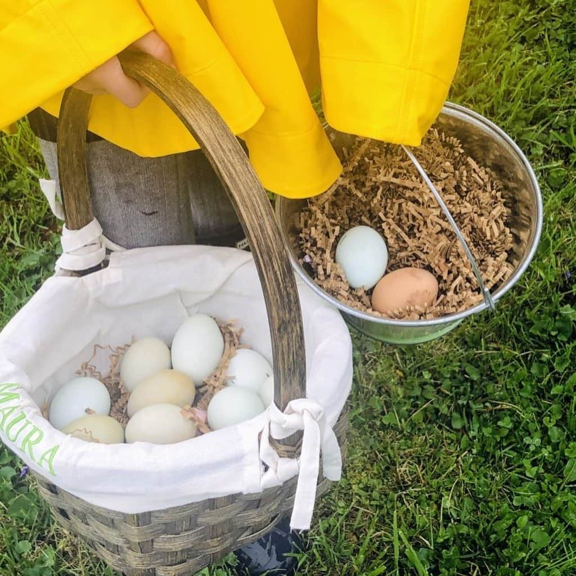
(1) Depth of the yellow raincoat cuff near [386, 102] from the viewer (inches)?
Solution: I'd estimate 30.4 in.
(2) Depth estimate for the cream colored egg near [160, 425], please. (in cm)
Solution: I'd say 87.4 cm.
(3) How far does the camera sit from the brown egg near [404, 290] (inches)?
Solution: Depth: 37.2 in.
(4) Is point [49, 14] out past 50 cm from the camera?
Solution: Yes
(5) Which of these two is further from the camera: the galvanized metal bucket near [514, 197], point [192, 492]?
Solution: I think the galvanized metal bucket near [514, 197].
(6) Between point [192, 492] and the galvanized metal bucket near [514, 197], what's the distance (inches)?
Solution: 17.0 in or so.
